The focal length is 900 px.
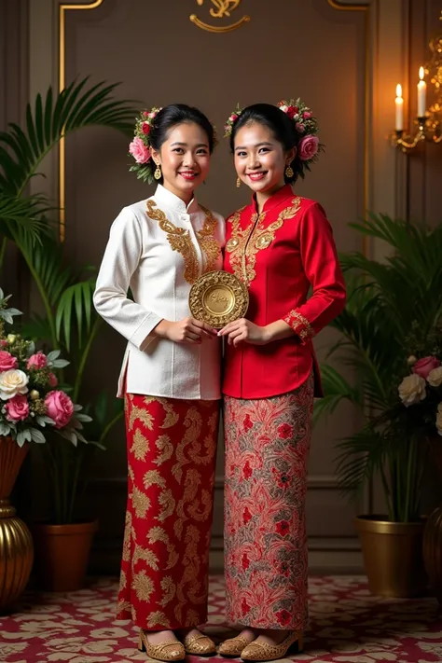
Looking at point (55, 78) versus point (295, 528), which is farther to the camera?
point (55, 78)

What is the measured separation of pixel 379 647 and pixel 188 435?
0.94 m

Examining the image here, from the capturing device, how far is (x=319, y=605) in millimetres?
3527

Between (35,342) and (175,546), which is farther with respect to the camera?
(35,342)

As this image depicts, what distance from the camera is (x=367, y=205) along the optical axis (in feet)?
13.7

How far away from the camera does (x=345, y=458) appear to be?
3832 mm

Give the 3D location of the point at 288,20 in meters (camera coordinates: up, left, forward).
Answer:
(1.45, -0.31, 4.18)

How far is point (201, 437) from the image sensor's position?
2.86 metres

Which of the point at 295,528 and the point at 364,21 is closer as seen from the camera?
the point at 295,528

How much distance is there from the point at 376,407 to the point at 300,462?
1.37 metres

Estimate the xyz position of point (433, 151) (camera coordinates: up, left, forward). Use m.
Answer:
(0.84, -0.99, 4.20)

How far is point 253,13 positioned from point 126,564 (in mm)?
2608

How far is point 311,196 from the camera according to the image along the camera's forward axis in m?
4.21

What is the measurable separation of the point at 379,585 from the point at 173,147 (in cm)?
205

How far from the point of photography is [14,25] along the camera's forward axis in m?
4.14

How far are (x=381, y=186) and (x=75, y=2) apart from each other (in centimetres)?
165

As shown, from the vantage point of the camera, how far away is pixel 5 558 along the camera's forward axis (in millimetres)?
3352

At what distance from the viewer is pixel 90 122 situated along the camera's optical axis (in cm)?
386

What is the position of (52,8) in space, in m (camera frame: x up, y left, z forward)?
(1.48, 0.77, 4.12)

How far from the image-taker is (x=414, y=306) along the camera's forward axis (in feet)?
12.2

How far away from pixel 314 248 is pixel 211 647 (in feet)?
4.21
